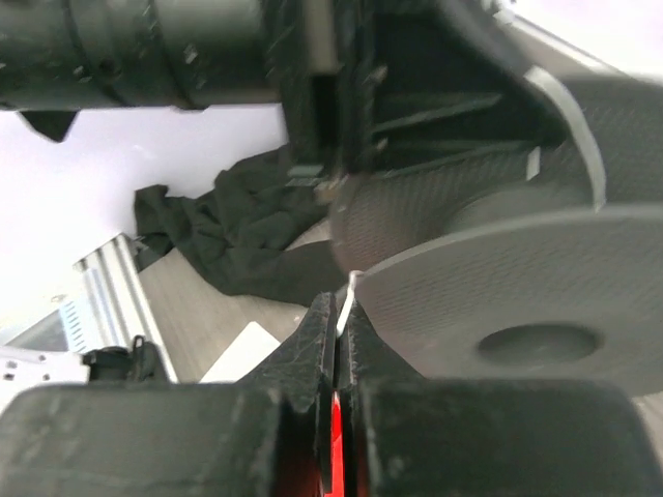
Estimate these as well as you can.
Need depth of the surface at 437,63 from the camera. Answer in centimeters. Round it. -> 14 cm
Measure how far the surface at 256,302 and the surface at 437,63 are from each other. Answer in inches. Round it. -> 19 in
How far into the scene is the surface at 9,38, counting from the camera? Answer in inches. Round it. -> 5 in
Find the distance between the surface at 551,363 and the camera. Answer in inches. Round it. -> 8 in
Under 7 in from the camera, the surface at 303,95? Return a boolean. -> true
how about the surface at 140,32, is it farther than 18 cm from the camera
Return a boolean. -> false
